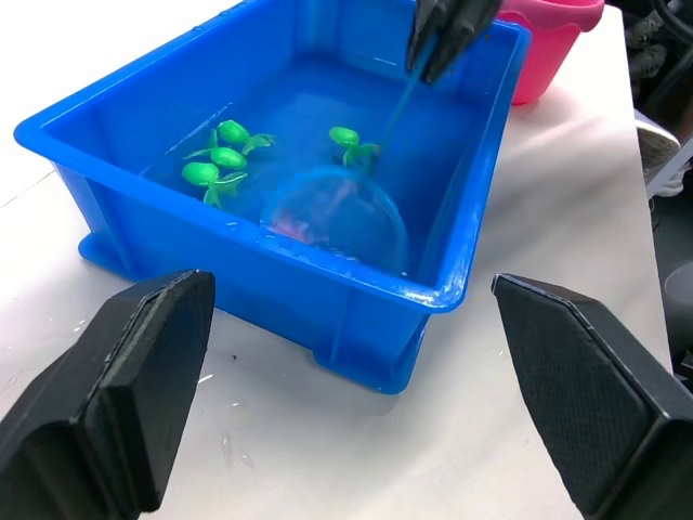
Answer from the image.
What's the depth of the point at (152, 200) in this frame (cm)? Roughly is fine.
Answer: 16 cm.
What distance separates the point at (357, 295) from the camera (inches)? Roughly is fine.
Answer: 6 in.
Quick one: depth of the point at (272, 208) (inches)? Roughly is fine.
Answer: 10 in.
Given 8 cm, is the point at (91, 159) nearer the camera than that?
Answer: Nope.
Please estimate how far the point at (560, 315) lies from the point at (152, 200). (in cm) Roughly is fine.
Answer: 14 cm.
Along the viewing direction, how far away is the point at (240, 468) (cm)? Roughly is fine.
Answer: 18 cm.
